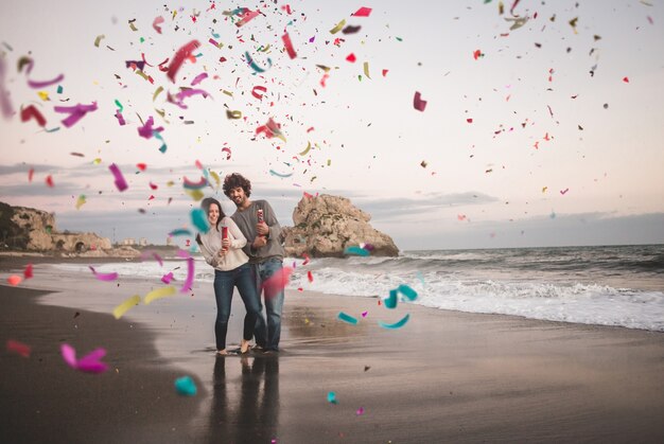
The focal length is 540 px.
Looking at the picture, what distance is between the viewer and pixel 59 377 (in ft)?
14.9

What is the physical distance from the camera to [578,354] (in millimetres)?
5707

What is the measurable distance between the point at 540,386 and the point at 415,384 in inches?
39.6

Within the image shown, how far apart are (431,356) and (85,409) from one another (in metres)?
3.39

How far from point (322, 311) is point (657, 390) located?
6546 mm

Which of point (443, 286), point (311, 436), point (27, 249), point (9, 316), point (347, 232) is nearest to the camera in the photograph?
point (311, 436)

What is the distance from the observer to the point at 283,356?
580 cm

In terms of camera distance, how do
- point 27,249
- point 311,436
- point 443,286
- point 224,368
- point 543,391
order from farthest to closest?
1. point 27,249
2. point 443,286
3. point 224,368
4. point 543,391
5. point 311,436

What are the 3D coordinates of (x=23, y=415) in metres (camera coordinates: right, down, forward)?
(-1.97, 1.24, 3.48)

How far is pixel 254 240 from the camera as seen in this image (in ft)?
20.0

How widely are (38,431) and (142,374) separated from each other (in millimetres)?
1567

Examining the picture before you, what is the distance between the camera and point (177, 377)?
15.4ft

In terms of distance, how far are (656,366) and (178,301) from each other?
29.7ft

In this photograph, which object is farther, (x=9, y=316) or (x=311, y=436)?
(x=9, y=316)

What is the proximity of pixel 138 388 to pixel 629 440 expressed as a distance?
3435 millimetres

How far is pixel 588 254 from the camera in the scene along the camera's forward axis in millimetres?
40969

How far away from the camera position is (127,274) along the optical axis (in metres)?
25.0

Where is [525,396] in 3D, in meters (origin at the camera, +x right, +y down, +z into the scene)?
(1.46, 1.32, 4.09)

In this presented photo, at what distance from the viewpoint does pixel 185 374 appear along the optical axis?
4.84m

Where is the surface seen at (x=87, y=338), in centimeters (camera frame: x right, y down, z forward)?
(-301, 144, 671)

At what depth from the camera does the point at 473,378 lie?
4695mm

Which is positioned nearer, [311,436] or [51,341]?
[311,436]

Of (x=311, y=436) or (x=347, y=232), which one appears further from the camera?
(x=347, y=232)
